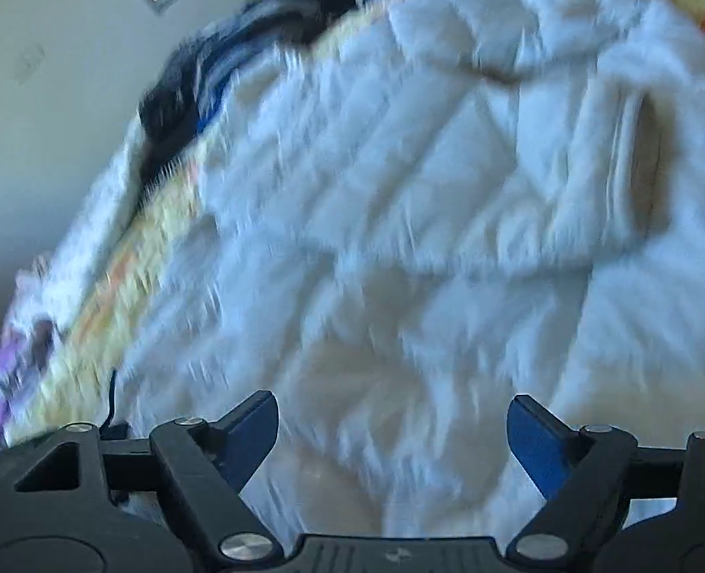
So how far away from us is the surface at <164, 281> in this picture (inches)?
19.2 inches
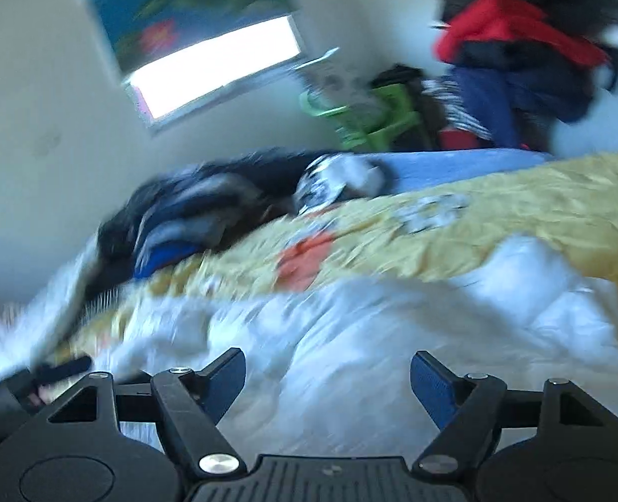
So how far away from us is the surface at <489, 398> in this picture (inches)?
3.0 inches
